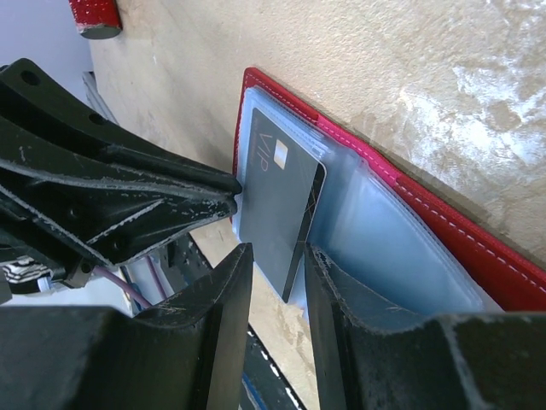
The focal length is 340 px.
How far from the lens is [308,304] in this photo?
0.428ft

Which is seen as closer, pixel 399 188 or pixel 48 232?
pixel 399 188

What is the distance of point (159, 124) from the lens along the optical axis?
31.2 centimetres

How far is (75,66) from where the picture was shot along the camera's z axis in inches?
21.50

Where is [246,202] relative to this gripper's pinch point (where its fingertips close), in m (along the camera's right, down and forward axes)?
(-0.016, -0.022, 0.032)

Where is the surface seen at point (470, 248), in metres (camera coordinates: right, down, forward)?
(0.054, 0.011, 0.094)

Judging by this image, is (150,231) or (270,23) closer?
(270,23)

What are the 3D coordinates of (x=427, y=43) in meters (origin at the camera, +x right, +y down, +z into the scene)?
(0.042, -0.047, 0.094)

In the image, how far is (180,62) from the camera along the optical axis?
0.777ft

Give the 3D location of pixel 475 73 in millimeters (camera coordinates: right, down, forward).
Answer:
(51, -35, 86)

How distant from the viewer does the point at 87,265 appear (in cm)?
18.6

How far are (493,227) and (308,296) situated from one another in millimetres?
68

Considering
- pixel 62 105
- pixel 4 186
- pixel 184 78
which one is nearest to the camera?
pixel 4 186

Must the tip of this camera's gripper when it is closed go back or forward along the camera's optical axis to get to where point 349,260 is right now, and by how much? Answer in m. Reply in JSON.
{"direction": "back", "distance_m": 0.022}

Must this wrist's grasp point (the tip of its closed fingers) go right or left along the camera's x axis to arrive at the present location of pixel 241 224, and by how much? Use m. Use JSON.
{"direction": "left", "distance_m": 0.021}

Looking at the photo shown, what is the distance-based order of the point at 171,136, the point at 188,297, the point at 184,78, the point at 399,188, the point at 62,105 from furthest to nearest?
1. the point at 171,136
2. the point at 184,78
3. the point at 62,105
4. the point at 399,188
5. the point at 188,297

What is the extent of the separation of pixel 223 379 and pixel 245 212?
113 mm

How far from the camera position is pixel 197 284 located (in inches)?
3.79

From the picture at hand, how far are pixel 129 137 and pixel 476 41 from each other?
0.15m

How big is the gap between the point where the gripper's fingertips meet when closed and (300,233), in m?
0.01

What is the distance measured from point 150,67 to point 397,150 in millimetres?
258

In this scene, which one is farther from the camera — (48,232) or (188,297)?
(48,232)

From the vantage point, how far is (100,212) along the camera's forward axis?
0.570 ft

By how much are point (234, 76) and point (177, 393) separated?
0.541 ft

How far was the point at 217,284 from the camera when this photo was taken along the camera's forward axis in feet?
0.31

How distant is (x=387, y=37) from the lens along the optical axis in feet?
0.34

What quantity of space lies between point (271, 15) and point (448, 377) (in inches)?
6.01
